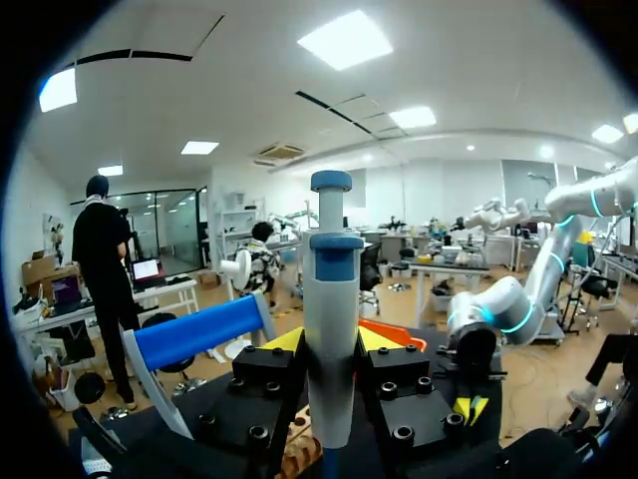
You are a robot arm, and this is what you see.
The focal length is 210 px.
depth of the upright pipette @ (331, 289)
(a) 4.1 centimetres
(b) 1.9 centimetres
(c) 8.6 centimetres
(c)
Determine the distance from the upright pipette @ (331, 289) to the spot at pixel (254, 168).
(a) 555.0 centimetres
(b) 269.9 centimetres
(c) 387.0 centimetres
(a)
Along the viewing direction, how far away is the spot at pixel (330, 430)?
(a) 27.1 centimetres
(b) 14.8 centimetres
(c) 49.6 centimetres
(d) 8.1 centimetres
(d)
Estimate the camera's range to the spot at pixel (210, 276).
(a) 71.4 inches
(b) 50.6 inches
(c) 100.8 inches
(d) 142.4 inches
(d)
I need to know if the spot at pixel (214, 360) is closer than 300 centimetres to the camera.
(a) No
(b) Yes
(b)
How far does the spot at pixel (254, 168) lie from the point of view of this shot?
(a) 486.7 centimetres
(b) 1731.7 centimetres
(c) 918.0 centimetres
(a)
